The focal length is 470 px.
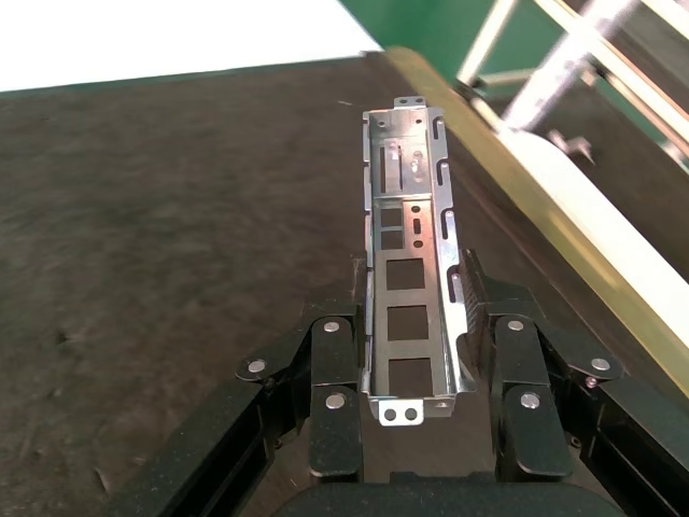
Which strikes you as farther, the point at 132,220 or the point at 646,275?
the point at 646,275

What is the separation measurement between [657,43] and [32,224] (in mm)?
999

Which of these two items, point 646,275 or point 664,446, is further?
point 646,275

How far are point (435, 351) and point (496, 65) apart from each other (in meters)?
1.134

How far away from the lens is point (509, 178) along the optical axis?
38.4 cm

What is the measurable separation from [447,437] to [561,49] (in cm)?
43.4

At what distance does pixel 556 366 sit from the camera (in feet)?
0.356

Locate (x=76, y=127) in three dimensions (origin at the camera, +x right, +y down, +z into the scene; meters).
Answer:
(-0.158, -0.078, 0.293)

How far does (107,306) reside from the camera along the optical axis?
0.239 meters

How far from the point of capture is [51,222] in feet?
0.837

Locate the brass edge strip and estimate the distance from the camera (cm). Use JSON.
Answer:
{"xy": [587, 253], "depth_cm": 36.3}

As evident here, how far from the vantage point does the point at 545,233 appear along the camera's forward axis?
14.36 inches

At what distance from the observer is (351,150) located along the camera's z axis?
14.08 inches

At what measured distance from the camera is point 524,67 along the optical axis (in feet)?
3.783

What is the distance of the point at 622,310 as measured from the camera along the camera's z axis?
1.129 feet

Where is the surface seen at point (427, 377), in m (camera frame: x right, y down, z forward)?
(0.027, 0.038, 0.148)

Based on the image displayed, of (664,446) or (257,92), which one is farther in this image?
(257,92)

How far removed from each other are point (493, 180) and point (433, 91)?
0.106 metres
